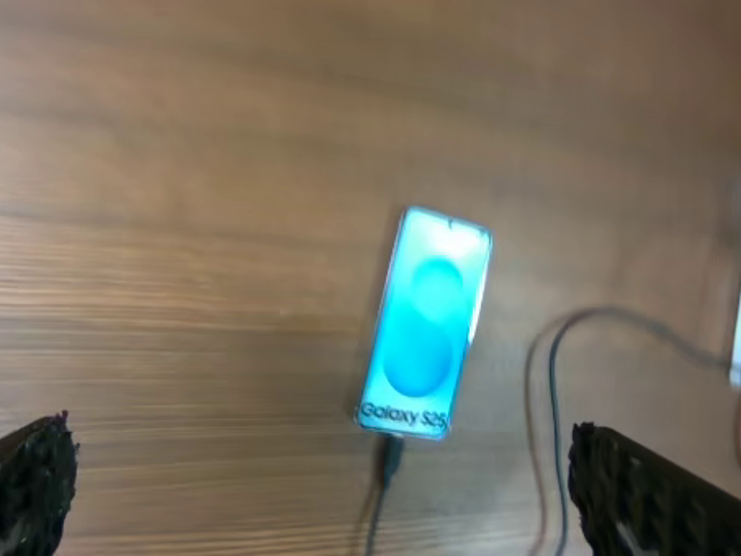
How much does the wrist need to advance for the fingertips to be even with the phone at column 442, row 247 in centimetres?

24.9

what's the side-to-side gap from the fingers to the phone
(Unit: centimetres)

right by 7.2

